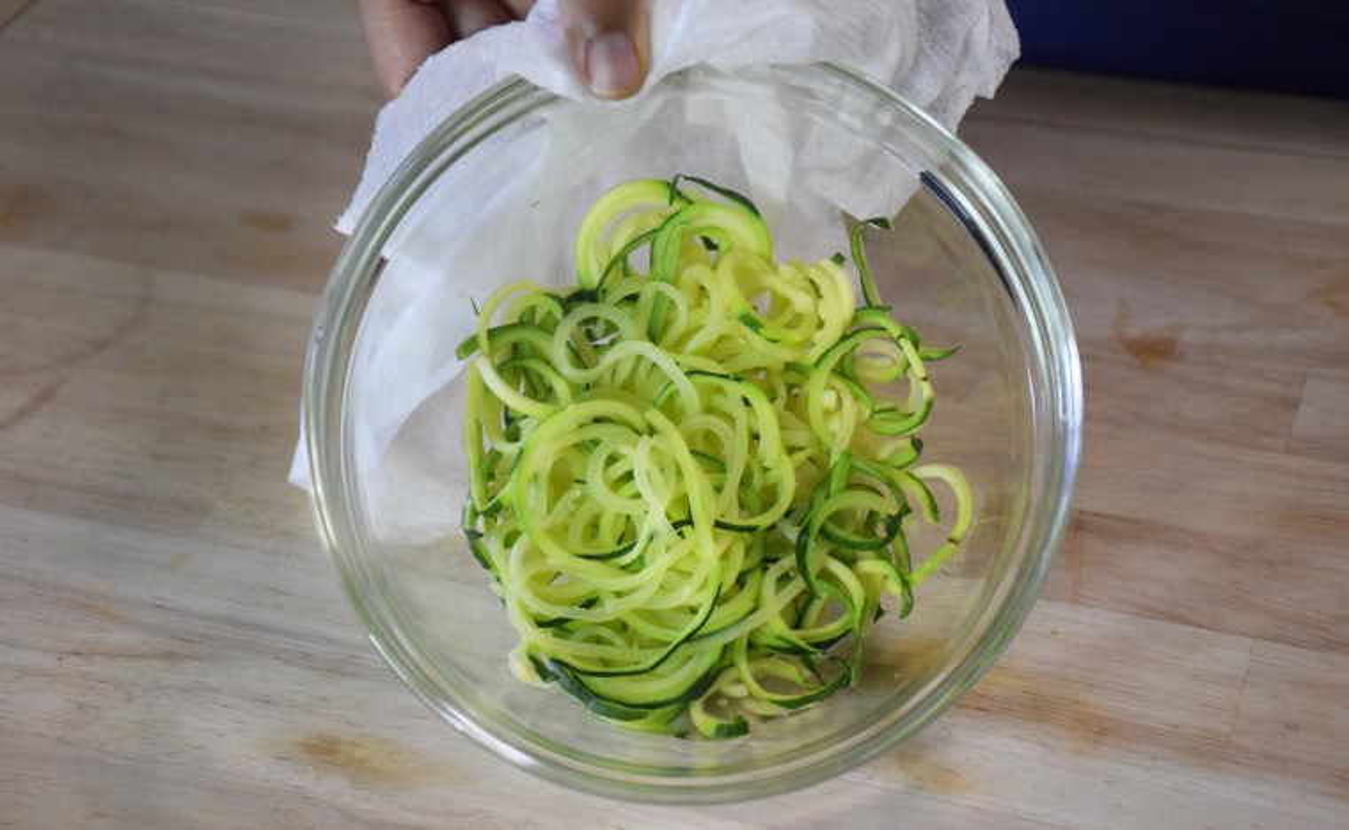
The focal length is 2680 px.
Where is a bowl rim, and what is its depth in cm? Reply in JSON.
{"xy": [616, 781], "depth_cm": 69.7}
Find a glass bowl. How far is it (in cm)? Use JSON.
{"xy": [528, 229], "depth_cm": 75.8}
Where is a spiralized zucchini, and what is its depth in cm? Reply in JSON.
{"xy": [700, 465], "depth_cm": 70.6}
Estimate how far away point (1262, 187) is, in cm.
87.1
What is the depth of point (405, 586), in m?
0.74
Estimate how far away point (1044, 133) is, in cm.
89.4
